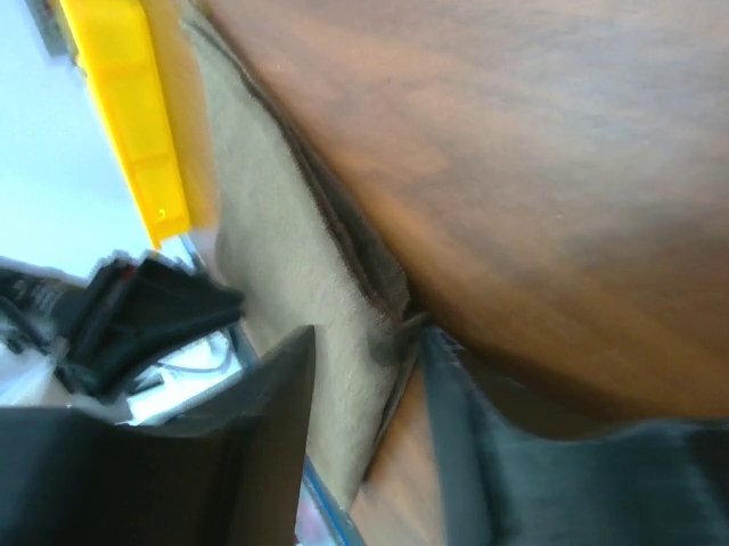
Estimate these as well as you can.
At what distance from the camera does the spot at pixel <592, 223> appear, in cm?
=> 8.4
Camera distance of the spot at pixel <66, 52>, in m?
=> 0.462
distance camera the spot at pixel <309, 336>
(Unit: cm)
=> 13.5
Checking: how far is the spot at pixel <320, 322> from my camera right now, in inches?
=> 8.4
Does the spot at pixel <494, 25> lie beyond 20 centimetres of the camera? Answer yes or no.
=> No
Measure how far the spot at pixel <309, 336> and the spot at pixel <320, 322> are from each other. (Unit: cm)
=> 8.0
